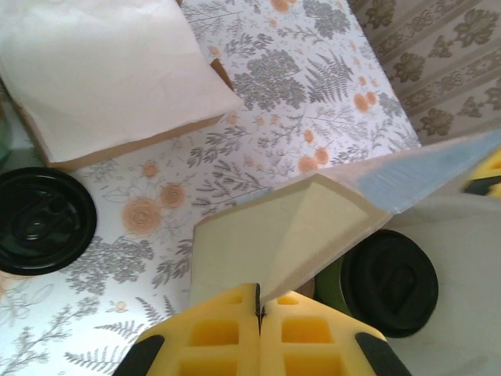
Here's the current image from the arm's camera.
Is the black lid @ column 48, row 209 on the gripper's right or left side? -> left
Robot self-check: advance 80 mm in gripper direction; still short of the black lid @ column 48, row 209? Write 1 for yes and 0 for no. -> 1
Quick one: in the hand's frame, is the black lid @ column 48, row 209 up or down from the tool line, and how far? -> down by 62 mm
